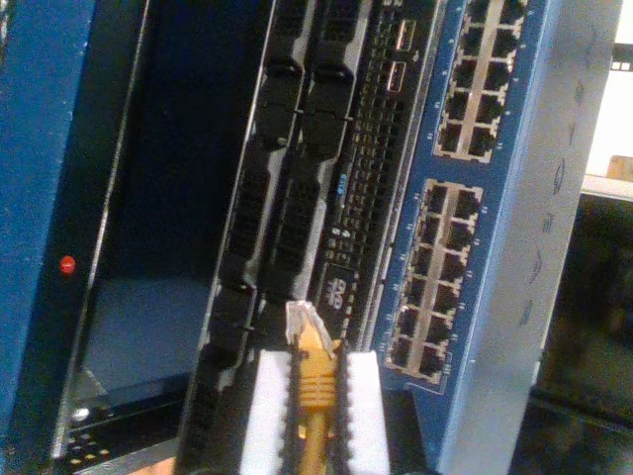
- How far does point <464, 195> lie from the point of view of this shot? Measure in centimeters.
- 26.7cm
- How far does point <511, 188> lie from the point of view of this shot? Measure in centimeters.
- 26.3cm
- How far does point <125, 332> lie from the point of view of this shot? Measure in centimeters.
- 41.8cm
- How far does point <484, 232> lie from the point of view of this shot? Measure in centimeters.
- 26.2cm
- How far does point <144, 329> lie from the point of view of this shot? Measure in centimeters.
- 43.4cm
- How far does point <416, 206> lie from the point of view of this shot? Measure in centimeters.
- 27.6cm
